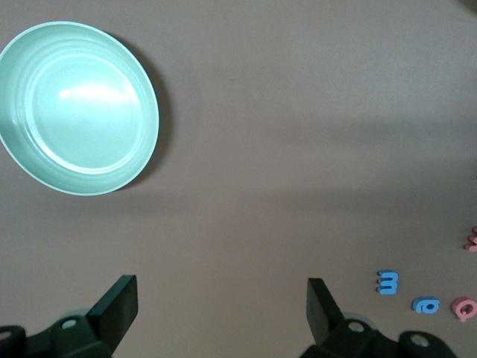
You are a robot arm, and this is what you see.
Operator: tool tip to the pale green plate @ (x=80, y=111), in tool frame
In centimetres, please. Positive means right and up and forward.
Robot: (-19, 13, 21)
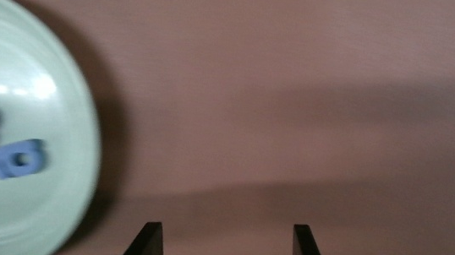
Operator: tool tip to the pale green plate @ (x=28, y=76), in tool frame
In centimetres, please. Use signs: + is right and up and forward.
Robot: (-14, 9, 7)
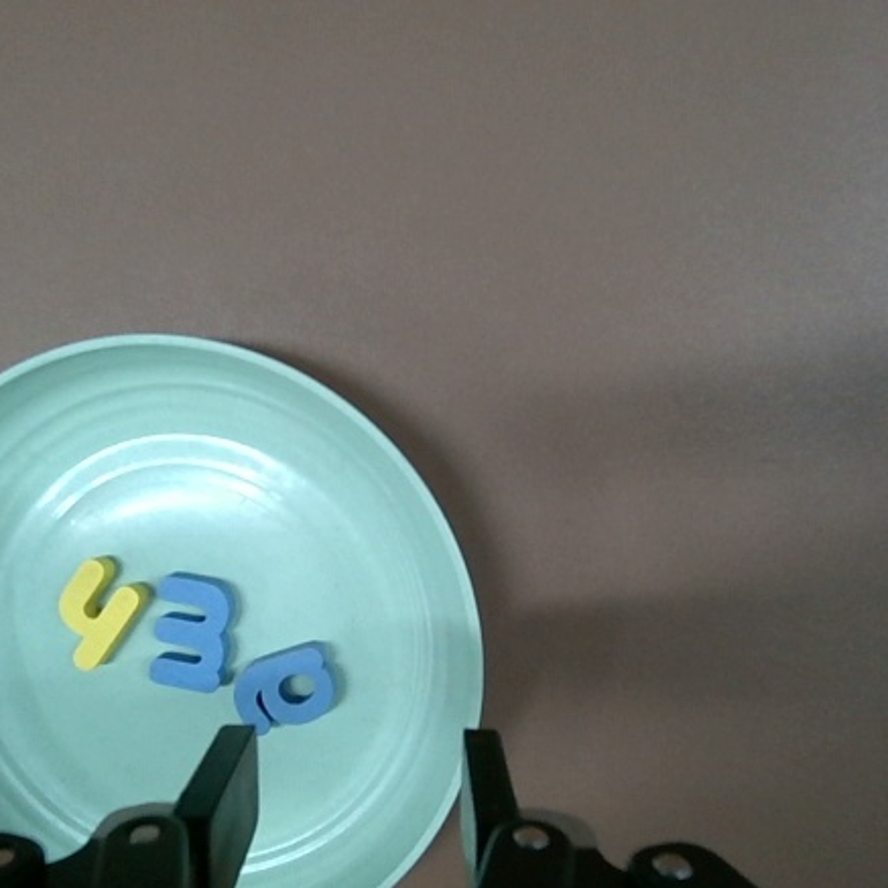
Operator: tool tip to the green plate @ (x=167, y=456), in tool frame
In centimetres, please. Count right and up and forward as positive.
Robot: (-7, 7, 10)
